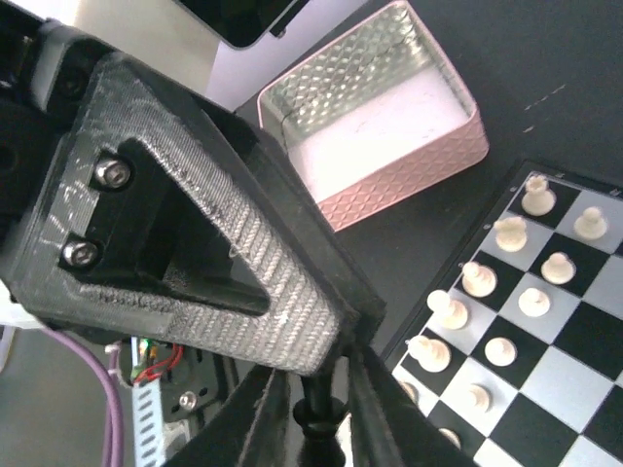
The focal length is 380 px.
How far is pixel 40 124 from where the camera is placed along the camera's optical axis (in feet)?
0.284

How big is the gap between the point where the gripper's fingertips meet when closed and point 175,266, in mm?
61

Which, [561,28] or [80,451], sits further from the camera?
[80,451]

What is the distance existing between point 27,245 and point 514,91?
339 mm

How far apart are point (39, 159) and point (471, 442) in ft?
0.794

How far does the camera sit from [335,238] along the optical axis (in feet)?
0.330

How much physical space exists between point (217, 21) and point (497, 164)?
247 mm

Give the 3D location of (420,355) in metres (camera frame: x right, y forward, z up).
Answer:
(0.069, 0.232, -0.074)

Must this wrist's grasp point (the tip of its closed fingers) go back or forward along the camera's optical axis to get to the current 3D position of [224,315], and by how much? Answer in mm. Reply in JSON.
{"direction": "back", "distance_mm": 17}

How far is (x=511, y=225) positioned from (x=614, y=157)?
9.6 cm

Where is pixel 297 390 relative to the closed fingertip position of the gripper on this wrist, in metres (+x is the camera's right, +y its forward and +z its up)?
(-0.011, 0.197, -0.087)

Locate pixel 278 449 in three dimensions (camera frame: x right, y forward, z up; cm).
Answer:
(-0.6, 7.6, -4.3)

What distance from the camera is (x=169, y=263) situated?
129 mm

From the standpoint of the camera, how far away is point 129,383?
39.8cm

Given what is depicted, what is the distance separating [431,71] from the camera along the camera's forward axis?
0.359 metres

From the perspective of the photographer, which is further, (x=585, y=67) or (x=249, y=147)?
(x=585, y=67)

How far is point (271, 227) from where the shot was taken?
0.246 ft

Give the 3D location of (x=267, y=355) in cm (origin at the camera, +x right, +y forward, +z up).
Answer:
(-0.8, 7.5, -2.4)

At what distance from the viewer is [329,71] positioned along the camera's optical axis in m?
0.397

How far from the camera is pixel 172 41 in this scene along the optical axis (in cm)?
12.4

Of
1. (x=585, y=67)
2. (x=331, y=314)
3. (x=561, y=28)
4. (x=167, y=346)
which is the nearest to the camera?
(x=331, y=314)

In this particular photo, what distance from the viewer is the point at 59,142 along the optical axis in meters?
0.087

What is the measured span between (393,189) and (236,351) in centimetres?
25.0

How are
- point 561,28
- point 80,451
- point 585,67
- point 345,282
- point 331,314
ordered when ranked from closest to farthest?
point 331,314
point 345,282
point 585,67
point 561,28
point 80,451

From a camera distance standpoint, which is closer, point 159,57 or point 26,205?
point 26,205

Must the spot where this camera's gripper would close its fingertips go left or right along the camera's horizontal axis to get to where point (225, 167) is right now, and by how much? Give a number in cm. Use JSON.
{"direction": "left", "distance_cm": 2.0}

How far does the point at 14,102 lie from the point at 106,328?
56mm
